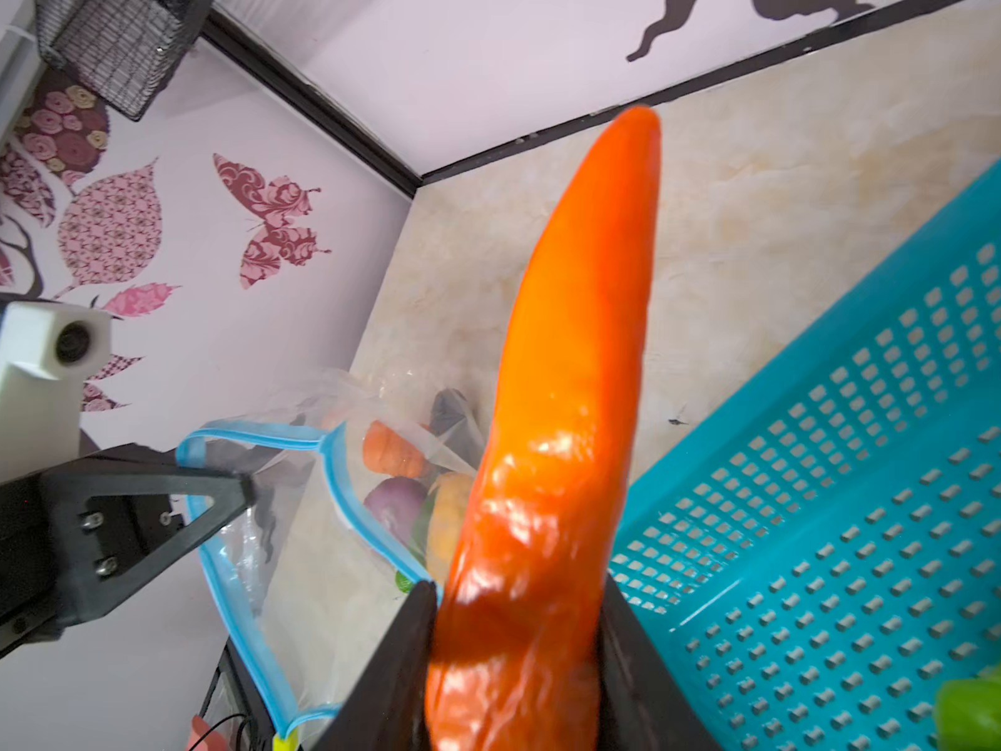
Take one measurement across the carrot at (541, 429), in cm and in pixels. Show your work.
Actual size ~ 2.5 cm
Opposite edges: (493, 423), (632, 441)
Apparent size = sqrt((632 - 493)**2 + (441 - 423)**2) = 140 px
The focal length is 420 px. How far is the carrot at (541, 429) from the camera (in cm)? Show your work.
Depth = focal length * actual size / apparent size = 420 * 2.5 / 140 = 7.5 cm
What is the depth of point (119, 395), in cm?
54.6
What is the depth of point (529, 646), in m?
0.069
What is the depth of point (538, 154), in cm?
52.8
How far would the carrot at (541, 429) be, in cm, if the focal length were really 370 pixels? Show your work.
Depth = focal length * actual size / apparent size = 370 * 2.5 / 140 = 6.6 cm
